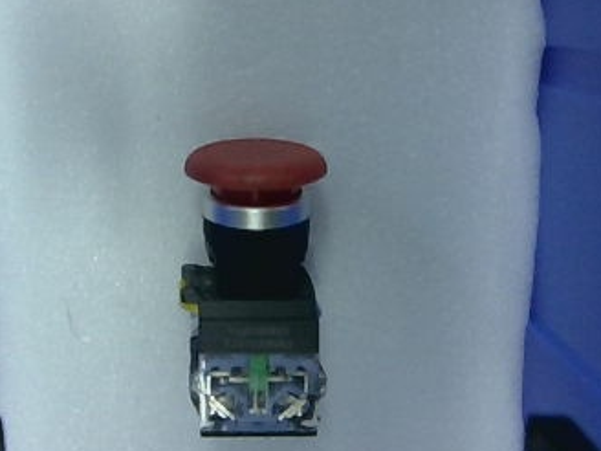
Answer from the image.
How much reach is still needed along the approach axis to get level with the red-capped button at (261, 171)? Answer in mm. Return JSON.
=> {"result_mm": 60}
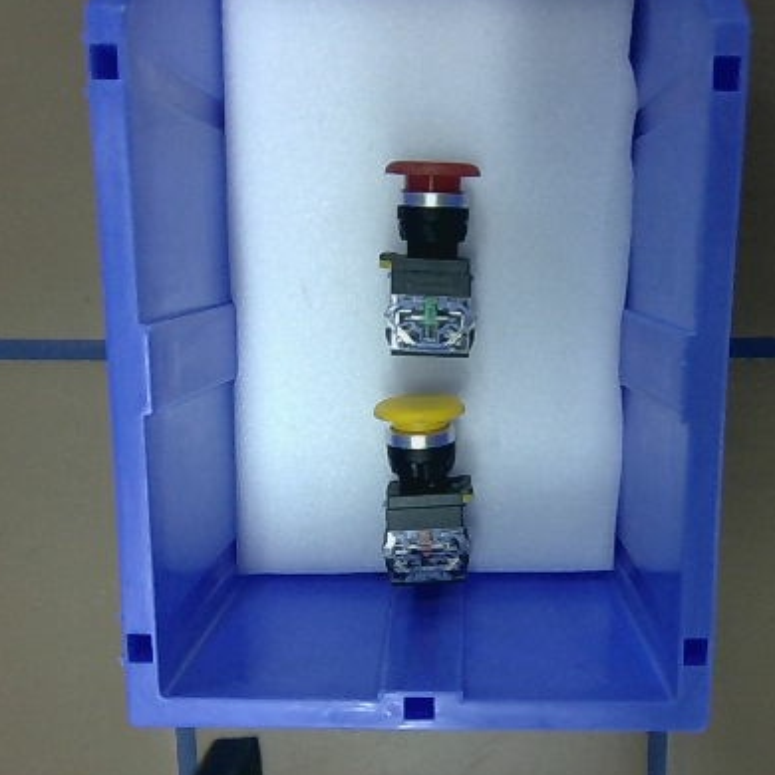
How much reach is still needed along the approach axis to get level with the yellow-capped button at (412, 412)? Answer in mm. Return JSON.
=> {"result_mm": 225}
